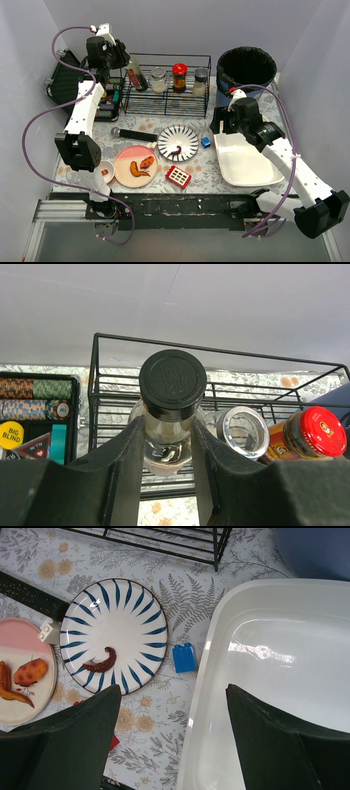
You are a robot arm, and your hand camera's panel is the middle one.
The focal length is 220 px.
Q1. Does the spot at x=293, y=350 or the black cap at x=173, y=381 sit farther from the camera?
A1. The spot at x=293, y=350 is farther.

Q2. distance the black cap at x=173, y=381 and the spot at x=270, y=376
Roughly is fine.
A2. Best guess: 64 cm.

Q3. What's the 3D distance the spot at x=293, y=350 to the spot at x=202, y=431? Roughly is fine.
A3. My estimate is 53 cm.

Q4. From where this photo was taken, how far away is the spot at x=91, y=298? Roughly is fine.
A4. That's 31 cm.

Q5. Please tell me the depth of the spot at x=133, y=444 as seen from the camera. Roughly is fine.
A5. It's 10 cm away.

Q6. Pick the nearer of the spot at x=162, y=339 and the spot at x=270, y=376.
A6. The spot at x=162, y=339, by the look of it.

